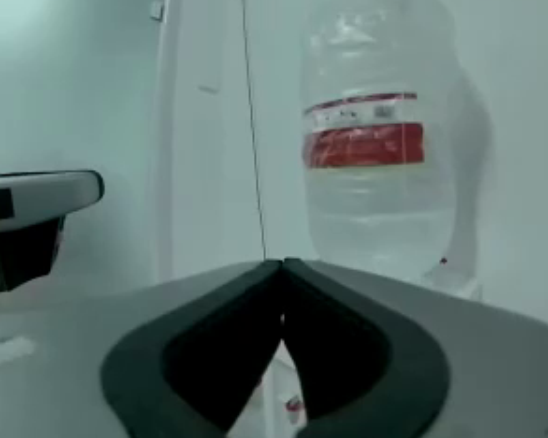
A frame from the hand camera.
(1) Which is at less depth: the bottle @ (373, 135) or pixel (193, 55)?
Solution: the bottle @ (373, 135)
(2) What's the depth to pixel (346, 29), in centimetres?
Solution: 34.5 cm
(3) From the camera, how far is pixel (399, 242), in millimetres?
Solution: 382 mm
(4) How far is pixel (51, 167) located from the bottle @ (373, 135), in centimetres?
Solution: 98.5 cm
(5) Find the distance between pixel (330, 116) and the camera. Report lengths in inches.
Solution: 15.6 in
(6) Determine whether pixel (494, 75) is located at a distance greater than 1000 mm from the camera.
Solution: nope
